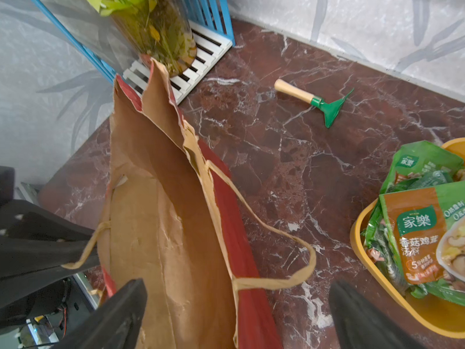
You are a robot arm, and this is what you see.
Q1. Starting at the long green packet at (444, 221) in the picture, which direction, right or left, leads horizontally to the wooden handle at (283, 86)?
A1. left

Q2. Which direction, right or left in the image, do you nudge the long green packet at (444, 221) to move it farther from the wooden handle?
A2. right

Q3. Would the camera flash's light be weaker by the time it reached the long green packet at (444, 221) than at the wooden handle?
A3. no

